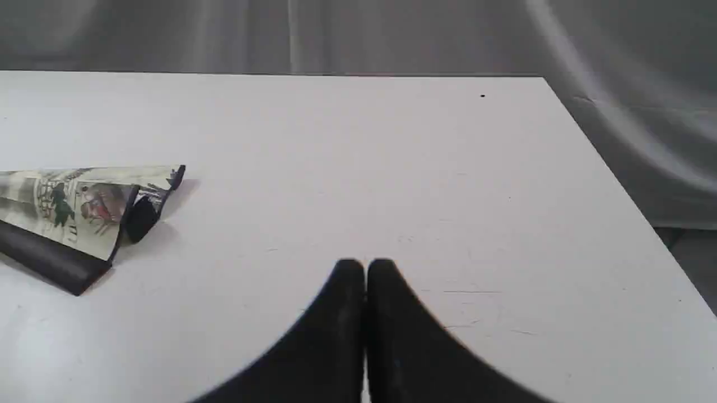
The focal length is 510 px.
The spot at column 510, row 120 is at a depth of 0.58m.
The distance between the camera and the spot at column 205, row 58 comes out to 1.40m.
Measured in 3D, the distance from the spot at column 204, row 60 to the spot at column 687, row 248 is 1.51m.
